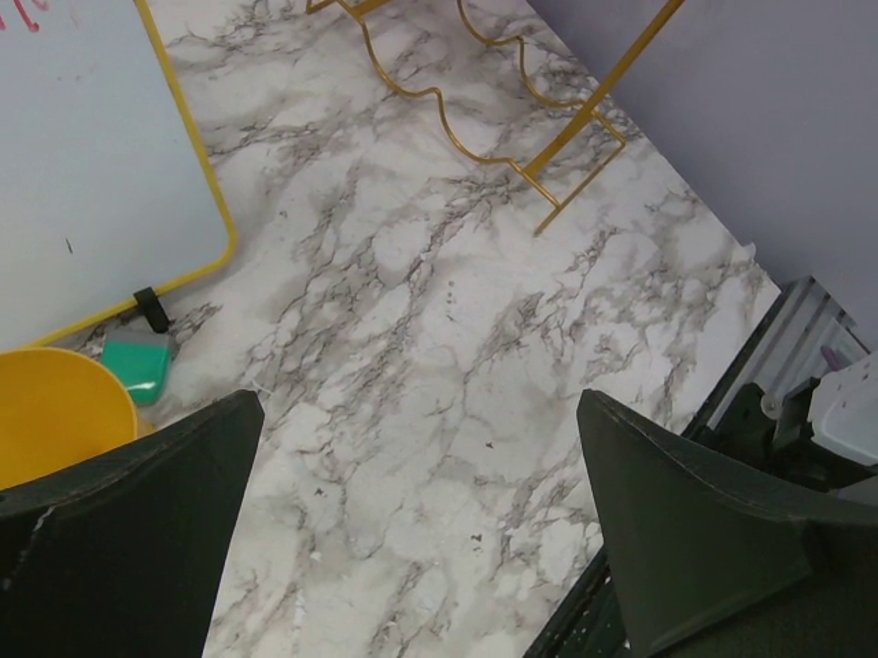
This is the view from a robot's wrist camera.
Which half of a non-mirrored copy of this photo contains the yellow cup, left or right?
left
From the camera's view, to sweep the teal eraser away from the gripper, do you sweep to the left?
yes
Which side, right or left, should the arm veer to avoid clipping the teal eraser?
right
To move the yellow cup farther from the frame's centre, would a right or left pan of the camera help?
right
